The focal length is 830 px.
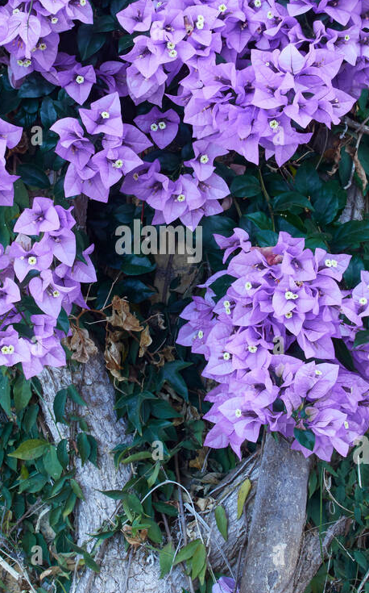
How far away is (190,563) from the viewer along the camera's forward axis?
2.15 m

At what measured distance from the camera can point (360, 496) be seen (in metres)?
2.27

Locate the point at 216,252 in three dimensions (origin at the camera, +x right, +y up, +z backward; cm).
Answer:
(8, 11, -212)

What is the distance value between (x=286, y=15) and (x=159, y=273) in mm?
785

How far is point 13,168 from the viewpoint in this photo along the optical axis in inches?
78.5

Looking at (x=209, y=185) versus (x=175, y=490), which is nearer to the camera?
(x=209, y=185)

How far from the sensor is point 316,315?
183 cm

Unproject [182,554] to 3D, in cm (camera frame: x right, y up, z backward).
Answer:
(-1, -65, -213)

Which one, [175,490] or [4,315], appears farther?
[175,490]

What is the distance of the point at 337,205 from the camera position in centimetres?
198

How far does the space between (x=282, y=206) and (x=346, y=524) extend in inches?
36.8

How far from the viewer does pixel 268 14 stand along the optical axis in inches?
70.3

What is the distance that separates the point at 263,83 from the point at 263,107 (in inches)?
2.0

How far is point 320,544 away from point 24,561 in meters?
0.84

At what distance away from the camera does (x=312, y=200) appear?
2014 millimetres

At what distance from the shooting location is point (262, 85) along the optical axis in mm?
1727

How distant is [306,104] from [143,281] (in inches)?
28.3

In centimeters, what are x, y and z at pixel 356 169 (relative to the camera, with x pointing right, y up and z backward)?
(42, 31, -206)

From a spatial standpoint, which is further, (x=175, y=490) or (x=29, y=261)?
(x=175, y=490)

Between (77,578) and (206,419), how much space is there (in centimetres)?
61

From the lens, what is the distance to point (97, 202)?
220 cm
